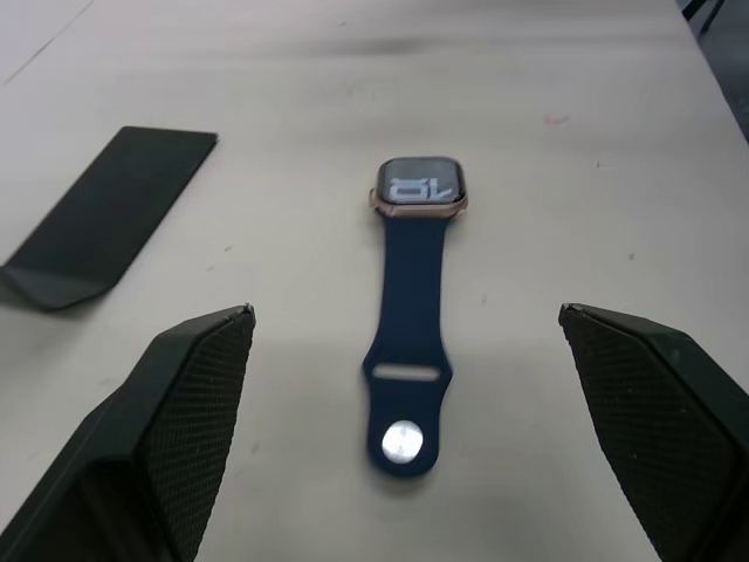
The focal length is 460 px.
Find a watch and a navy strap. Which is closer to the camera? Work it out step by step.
Watch: at (417, 198), depth ≈ 18.3 cm
Navy strap: at (410, 336), depth ≈ 15.4 cm
Comparison: 15.4 < 18.3
Answer: navy strap
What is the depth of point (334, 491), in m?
0.125
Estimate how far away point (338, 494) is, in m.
0.125
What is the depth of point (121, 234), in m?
0.203
